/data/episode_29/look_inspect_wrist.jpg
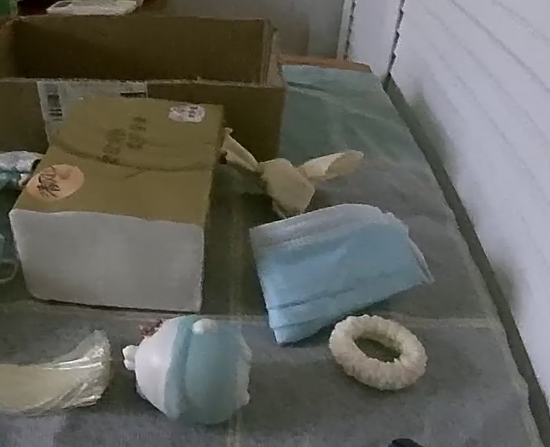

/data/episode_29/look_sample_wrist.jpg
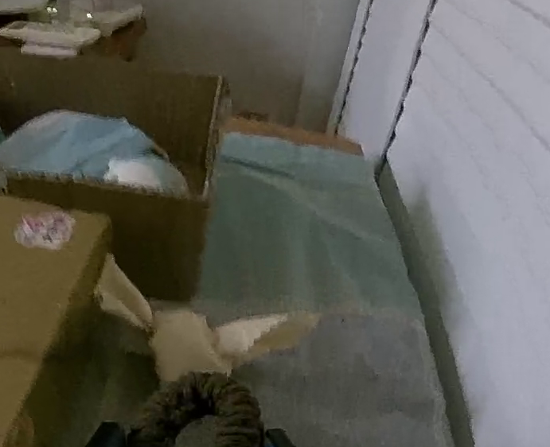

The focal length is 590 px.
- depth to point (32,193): 24 centimetres
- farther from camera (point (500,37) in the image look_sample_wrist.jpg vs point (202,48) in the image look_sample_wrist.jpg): point (202,48) in the image look_sample_wrist.jpg
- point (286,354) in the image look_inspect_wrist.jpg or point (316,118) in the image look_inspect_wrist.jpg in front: point (286,354) in the image look_inspect_wrist.jpg
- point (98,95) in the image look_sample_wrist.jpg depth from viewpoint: 35 centimetres
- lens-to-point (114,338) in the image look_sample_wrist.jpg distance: 25 centimetres
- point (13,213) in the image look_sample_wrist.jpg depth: 22 centimetres
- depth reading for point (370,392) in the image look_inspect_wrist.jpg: 27 centimetres
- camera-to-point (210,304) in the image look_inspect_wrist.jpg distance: 31 centimetres
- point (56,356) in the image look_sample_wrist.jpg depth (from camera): 18 centimetres
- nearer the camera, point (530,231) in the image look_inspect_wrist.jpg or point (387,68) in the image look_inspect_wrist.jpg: point (530,231) in the image look_inspect_wrist.jpg
